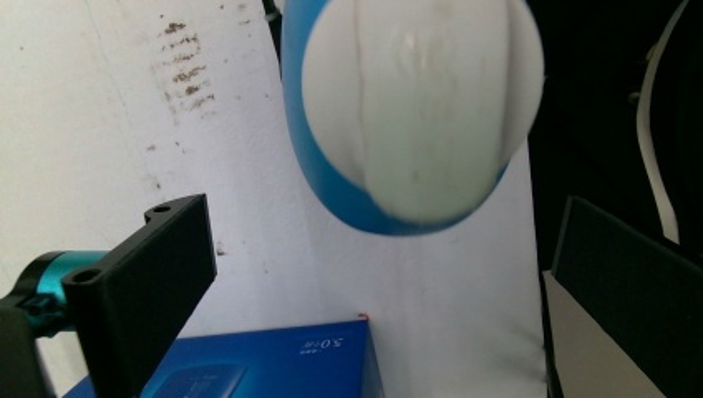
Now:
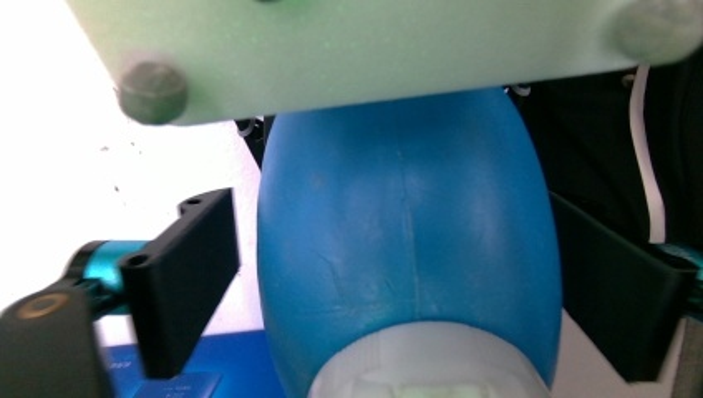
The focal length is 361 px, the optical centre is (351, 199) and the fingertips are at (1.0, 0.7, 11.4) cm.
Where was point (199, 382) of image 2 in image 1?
[225, 372]
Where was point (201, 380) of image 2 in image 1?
[226, 371]
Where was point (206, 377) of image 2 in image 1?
[231, 368]
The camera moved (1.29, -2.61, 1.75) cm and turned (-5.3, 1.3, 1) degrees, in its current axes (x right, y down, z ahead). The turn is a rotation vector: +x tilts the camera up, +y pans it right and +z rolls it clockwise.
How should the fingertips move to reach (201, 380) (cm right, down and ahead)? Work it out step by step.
Same point in image 1: (226, 371)
Lens distortion: small
Without the rotation = (226, 371) rotated by (5.3, -1.3, -1) degrees = (224, 335)
Disparity in y = 335 - 380 = -45 px
Pixels from centre = 335 - 199 = 136 px
Depth = (focal length * move down - pixels from centre * move ahead) / disparity = (361 * (-2.61) - 136 * 1.75) / (-45) = (-942.21 - 238) / (-45) = -1180.21 / (-45) = 26.2 cm
Right of the camera ~ -11.0 cm
Down from the camera ~ 13.3 cm
From the fingertips = (right, down, depth) - fingertips = (-11.0, 13.3, 26.2) - (1.0, 0.7, 11.4) = (-12.0, 12.6, 14.8) cm
Would closing now pinch that exact spot? no
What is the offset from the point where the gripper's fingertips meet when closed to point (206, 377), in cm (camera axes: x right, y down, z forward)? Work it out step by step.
Same point in image 1: (231, 368)
Lens distortion: small
Without the rotation = (231, 368) rotated by (5.3, -1.3, -1) degrees = (229, 332)
Disparity in y = 332 - 377 = -45 px
Pixels from centre = 332 - 199 = 133 px
Depth = (focal length * move down - pixels from centre * move ahead) / disparity = (361 * (-2.61) - 133 * 1.75) / (-45) = (-942.21 - 232.75) / (-45) = -1174.96 / (-45) = 26.1 cm
Right of the camera = (x - centre x) * depth / focal length = (206 - 351) * 26.1 / 361 = -10.5 cm
Down from the camera = (y - centre y) * depth / focal length = (377 - 199) * 26.1 / 361 = 12.9 cm
From the fingertips = (right, down, depth) - fingertips = (-10.5, 12.9, 26.1) - (1.0, 0.7, 11.4) = (-11.5, 12.2, 14.7) cm
Would closing now pinch that exact spot? no
